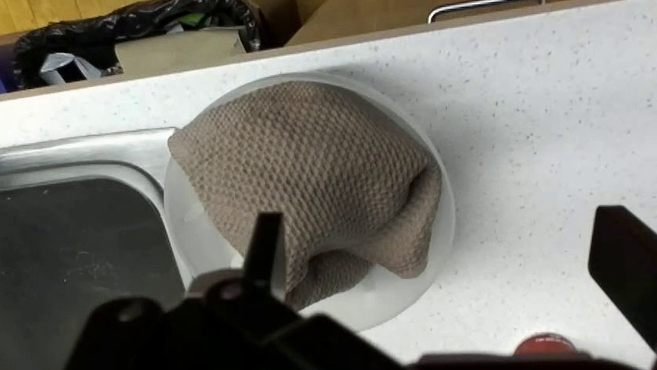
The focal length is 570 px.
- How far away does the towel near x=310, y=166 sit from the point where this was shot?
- roughly 34.9 centimeters
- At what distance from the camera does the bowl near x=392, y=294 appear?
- roughly 44.1 centimeters
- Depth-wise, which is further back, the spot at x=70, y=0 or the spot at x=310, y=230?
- the spot at x=70, y=0
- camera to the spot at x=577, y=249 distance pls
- roughly 46.6 centimeters
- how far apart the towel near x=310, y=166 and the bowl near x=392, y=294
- roughly 14.6 centimeters
